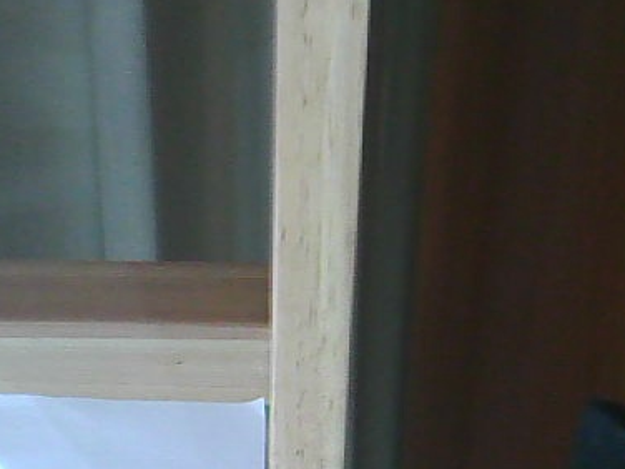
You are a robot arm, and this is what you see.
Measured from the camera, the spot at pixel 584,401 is 30.5 cm away.
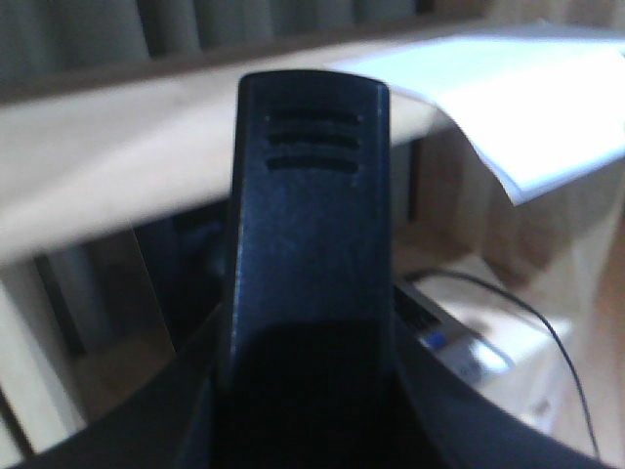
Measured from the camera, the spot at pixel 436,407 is 6.9 cm away.
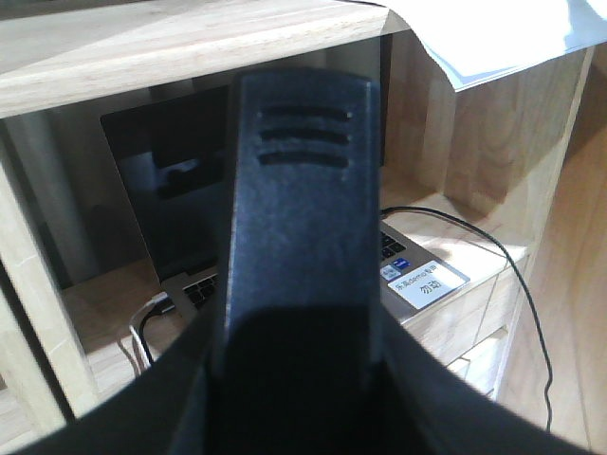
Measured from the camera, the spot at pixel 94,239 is 66.2 cm away.
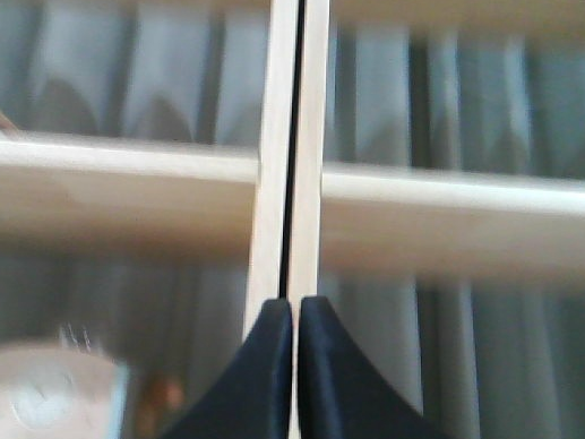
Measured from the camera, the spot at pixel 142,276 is 69.1 cm away.
